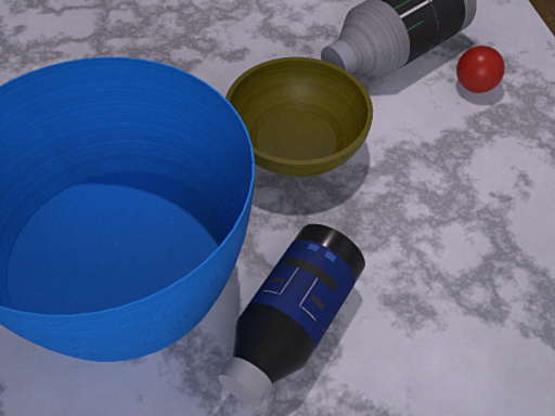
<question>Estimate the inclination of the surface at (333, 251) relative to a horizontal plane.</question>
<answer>about 16°</answer>
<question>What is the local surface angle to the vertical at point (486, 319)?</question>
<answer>about 90°</answer>
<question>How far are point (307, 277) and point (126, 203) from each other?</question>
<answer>about 6.4 inches</answer>
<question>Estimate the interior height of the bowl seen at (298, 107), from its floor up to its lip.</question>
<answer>about 1.4 inches</answer>
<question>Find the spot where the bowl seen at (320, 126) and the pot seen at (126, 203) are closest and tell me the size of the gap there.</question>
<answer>about 1.0 inches</answer>
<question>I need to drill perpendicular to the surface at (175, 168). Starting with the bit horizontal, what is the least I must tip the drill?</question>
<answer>about 18°</answer>
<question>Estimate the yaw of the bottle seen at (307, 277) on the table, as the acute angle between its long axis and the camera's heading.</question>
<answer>about 30°</answer>
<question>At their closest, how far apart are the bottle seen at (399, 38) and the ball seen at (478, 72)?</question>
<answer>about 0.9 inches</answer>
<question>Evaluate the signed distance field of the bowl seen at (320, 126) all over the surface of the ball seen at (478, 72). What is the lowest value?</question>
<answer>about 3.8 inches</answer>
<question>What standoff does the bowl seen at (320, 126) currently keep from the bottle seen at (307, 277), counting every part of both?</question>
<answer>about 1.9 inches</answer>
